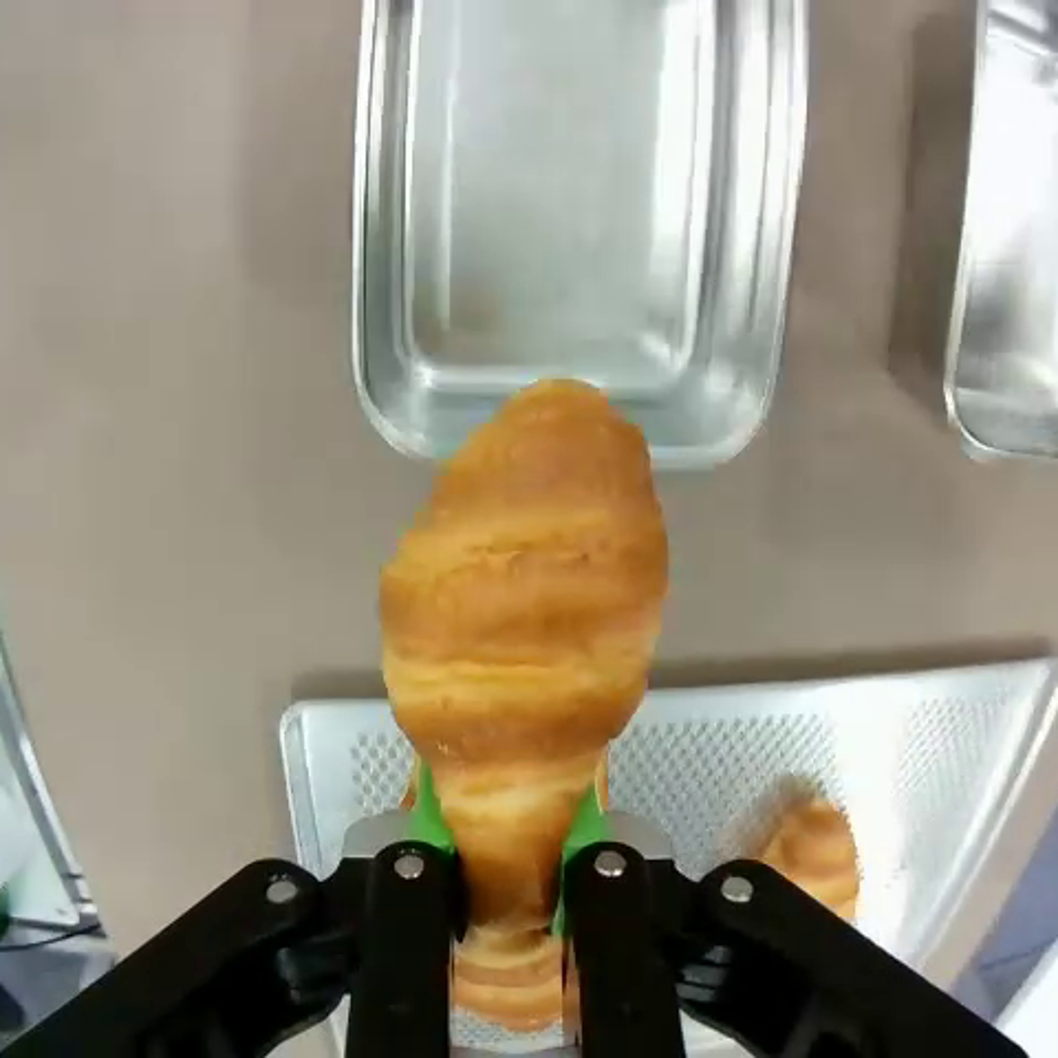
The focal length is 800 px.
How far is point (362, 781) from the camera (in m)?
0.345
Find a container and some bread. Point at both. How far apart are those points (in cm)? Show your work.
Container: pixel (1054, 164), depth ≈ 26.1 cm
Bread: pixel (525, 583), depth ≈ 10.9 cm
Difference across the image ≈ 29.4 cm
Depth difference = 26.1 - 10.9 = 15.2 cm
Total distance = √(difference across the image² + depth difference²) = √(29.4² + 15.2²) = 33.1 cm
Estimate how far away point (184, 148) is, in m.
0.238
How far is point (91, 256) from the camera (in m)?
0.248
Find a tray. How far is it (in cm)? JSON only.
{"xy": [922, 754], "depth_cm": 38.0}
